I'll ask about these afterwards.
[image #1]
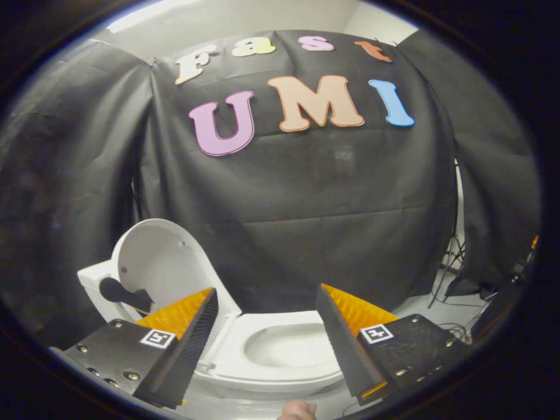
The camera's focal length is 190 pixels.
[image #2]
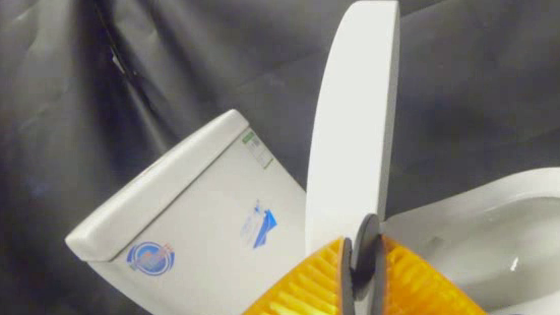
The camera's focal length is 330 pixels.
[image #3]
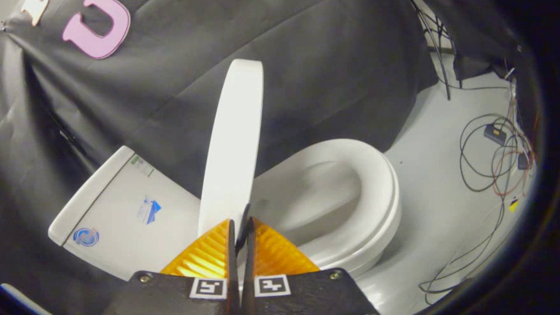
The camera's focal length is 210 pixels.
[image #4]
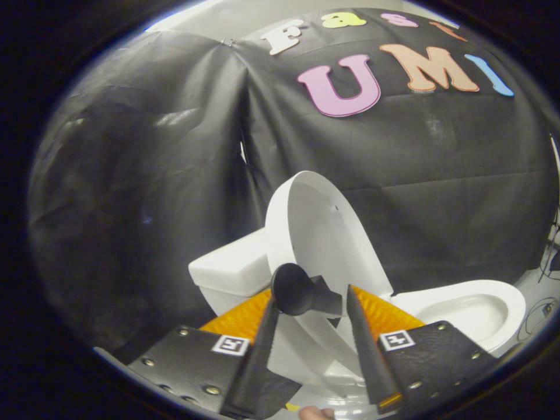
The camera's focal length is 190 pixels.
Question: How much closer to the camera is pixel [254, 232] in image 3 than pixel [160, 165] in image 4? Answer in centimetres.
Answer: 34.4 centimeters.

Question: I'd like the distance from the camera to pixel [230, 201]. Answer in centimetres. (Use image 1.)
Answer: About 77.0 centimeters.

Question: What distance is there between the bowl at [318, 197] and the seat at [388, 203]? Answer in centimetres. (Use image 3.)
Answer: About 16.4 centimeters.

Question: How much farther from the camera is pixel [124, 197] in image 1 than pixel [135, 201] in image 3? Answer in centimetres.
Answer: 21.4 centimeters.

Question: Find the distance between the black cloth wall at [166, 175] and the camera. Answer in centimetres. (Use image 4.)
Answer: About 47.3 centimeters.

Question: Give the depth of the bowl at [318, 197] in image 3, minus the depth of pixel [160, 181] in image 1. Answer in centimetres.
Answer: -30.3 centimeters.

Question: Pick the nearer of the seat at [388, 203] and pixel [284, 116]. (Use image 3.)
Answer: The seat at [388, 203].

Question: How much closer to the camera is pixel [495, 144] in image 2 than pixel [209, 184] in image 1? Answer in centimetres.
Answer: 12.3 centimeters.

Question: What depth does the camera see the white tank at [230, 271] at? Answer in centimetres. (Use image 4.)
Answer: About 16.7 centimeters.

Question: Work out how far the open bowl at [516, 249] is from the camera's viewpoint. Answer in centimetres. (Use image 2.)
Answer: About 35.7 centimeters.

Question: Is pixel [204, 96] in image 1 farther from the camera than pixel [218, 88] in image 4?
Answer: Yes.

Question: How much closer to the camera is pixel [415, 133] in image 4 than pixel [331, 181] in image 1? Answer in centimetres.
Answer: 22.8 centimeters.

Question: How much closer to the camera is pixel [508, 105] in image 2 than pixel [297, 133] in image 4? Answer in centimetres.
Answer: 14.6 centimeters.

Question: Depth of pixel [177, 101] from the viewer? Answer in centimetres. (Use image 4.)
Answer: About 50.2 centimeters.

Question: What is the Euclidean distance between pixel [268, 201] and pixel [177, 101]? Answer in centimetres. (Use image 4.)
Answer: About 56.3 centimeters.

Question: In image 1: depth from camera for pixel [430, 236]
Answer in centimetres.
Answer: About 67.2 centimeters.

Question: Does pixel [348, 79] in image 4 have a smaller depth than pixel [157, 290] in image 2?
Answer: No.

